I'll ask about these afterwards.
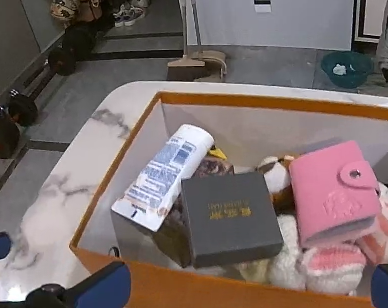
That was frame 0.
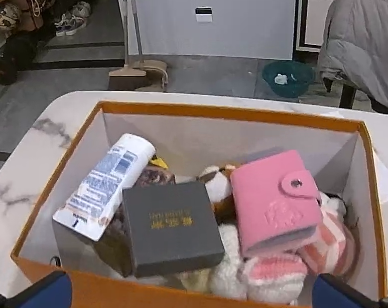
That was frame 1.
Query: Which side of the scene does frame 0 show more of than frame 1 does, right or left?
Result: left
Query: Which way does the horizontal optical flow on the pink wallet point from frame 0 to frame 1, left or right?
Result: left
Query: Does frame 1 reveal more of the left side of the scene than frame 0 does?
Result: no
